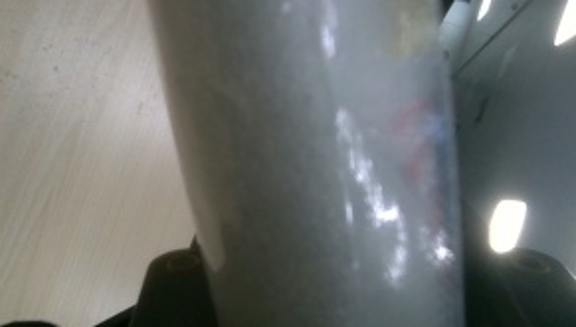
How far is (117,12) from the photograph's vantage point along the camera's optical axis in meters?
0.283

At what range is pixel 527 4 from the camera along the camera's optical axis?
276.2 cm

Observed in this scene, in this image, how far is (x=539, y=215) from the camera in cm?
214.4

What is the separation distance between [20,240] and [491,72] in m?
3.164

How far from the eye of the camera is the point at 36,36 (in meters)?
0.220

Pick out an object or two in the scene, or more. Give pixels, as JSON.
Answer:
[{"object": "bag", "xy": [327, 165]}]

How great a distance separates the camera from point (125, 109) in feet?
1.091

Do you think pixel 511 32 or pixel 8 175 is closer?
pixel 8 175

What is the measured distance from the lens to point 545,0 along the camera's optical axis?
8.565 feet

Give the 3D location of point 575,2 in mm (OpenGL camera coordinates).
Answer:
(1572, 878, -2332)

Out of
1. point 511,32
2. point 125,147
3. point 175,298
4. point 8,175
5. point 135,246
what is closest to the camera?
point 175,298

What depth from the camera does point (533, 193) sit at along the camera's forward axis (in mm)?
2223

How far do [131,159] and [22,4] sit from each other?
0.588ft

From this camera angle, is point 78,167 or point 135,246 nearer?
point 78,167

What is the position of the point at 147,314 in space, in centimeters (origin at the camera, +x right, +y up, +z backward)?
(-2.1, -2.2, -6.3)

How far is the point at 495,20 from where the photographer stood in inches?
118.21

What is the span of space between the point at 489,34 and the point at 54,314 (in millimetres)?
3307

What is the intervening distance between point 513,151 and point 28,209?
8.786 feet
